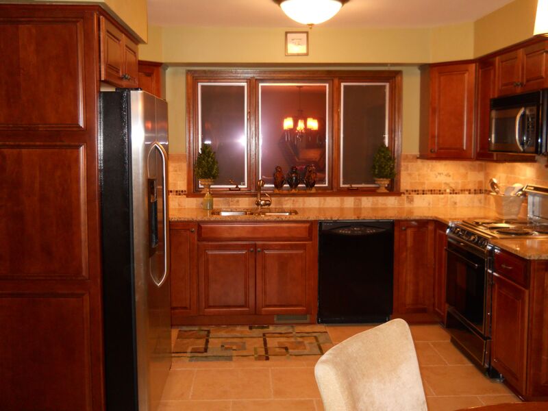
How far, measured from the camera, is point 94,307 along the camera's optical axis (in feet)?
10.3

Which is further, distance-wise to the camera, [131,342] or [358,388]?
[131,342]

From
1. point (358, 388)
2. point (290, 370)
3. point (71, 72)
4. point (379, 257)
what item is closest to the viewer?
point (358, 388)

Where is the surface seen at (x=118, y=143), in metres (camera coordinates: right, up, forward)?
(-0.81, 0.32, 3.11)

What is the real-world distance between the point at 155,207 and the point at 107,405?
3.59 feet

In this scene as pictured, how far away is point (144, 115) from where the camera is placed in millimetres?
3125

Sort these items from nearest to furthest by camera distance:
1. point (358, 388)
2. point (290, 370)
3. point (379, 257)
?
1. point (358, 388)
2. point (290, 370)
3. point (379, 257)

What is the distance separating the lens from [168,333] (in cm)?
386

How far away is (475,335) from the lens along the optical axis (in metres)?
4.04

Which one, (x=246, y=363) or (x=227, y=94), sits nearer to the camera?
(x=246, y=363)

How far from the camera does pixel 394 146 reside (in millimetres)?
5523

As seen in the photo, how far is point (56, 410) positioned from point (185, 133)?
2.86 meters

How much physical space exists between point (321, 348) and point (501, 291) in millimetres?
1424

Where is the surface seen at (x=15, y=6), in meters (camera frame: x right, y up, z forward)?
(-1.29, 1.00, 3.01)

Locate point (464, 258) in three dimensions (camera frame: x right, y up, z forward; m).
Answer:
(1.34, -0.37, 4.22)

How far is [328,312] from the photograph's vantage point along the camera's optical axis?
5.00 metres

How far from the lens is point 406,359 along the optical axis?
5.98 ft

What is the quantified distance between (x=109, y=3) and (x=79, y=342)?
177cm

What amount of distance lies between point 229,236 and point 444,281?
5.82 feet

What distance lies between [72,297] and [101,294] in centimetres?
15

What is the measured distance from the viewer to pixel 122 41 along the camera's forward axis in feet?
11.6

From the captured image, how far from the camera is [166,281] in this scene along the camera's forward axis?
3.64m

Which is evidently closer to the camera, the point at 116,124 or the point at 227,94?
the point at 116,124
